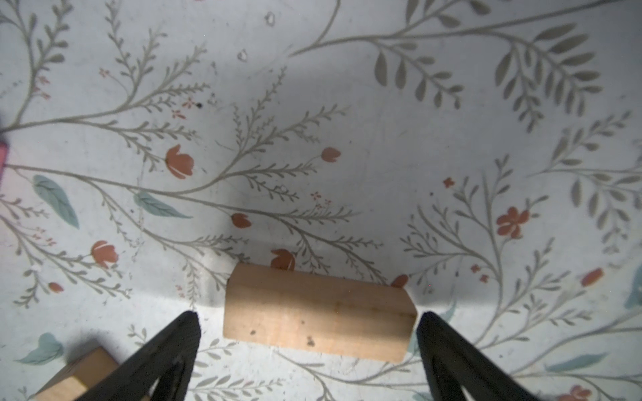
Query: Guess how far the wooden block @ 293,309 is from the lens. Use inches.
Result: 3.4
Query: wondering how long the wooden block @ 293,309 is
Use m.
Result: 0.074
